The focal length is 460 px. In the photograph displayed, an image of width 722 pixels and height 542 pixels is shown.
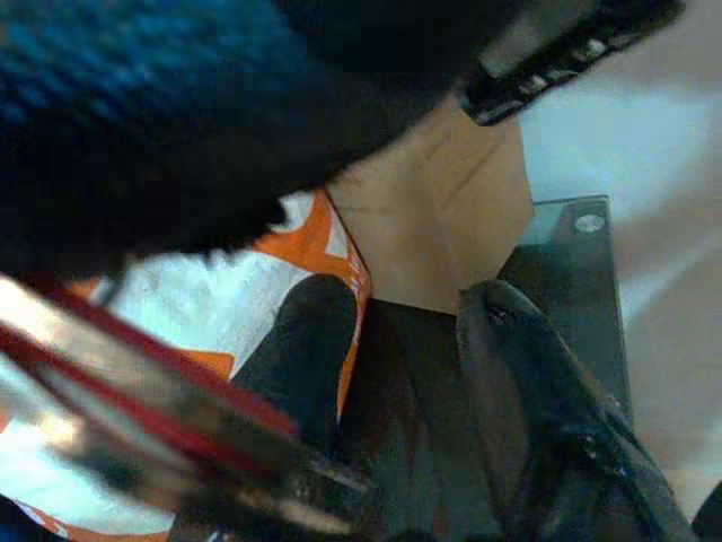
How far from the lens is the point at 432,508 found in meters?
0.330

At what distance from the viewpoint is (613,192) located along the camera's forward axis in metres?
0.521

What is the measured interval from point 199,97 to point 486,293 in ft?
0.213

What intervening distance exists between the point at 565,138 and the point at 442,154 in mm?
211

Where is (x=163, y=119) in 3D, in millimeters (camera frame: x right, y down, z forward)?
(-15, -12, 35)

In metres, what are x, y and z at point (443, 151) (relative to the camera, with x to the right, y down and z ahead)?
(0.065, -0.101, 0.368)

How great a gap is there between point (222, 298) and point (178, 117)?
0.262m

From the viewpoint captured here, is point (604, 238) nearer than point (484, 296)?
No

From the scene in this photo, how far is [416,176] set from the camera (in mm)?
353

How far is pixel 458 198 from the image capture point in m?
0.393

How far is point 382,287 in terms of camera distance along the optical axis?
0.471 m

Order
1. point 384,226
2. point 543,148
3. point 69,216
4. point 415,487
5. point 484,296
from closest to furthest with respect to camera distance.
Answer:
point 69,216 → point 484,296 → point 415,487 → point 384,226 → point 543,148

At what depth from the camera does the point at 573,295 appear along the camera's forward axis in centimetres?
42.1

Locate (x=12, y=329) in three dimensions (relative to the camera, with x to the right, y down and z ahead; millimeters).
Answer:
(-32, 5, 41)

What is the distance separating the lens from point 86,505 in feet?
0.817

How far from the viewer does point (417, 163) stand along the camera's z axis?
346 millimetres

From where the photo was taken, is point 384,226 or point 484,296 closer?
point 484,296

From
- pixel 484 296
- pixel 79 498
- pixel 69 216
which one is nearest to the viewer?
pixel 69 216

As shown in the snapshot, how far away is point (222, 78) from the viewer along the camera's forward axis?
0.035 metres

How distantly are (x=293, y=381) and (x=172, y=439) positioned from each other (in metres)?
0.017

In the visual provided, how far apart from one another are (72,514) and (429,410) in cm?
25.5

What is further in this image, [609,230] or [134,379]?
[609,230]

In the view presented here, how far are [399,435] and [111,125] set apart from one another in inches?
14.82
